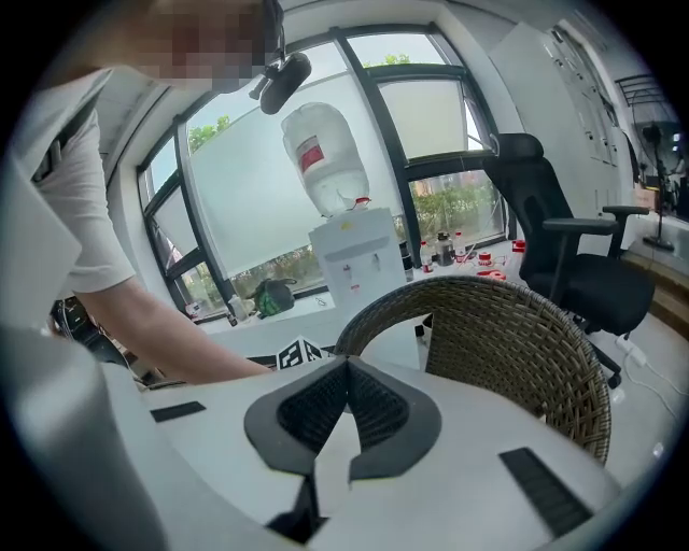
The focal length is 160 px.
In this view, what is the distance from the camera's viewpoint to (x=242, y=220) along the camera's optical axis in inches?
46.66

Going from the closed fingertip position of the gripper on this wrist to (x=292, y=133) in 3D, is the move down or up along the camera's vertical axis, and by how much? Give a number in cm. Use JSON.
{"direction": "up", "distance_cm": 60.4}

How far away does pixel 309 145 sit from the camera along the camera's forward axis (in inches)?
19.32

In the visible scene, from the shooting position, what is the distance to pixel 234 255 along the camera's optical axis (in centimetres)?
129.8

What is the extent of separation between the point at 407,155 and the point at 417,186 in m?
0.247

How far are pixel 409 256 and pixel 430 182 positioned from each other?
0.651 m

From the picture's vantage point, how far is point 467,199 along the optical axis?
42.82 inches

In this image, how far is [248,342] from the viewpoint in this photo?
44.92 inches

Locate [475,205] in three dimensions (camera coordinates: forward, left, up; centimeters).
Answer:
(109.7, -107.4, 59.2)

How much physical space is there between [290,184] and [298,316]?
3.131 feet

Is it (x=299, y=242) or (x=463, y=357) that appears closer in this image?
(x=463, y=357)

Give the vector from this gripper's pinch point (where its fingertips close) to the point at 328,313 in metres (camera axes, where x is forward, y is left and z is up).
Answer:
(0.895, 0.109, -0.188)

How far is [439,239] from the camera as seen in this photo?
3.324 feet

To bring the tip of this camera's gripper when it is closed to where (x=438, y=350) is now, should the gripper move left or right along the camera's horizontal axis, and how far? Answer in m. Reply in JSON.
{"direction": "right", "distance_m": 0.220}

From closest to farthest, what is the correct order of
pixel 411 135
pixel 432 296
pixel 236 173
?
1. pixel 432 296
2. pixel 411 135
3. pixel 236 173

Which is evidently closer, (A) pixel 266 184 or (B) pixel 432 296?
(B) pixel 432 296

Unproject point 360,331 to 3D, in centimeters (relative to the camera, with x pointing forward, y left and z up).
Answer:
(45.0, -3.6, -16.2)

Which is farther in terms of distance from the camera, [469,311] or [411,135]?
[411,135]

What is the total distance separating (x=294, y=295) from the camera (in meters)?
1.302

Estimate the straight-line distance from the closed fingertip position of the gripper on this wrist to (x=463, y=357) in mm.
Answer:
306

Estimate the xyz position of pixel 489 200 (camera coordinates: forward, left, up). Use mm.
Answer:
(1070, -1230, 649)

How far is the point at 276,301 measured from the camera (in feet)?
3.778

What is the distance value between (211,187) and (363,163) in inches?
52.11

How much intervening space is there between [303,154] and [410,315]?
65.7 cm

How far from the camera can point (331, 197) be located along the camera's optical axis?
1.854 feet

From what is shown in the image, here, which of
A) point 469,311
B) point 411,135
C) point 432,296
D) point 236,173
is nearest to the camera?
point 469,311

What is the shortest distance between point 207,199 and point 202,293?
1.080m
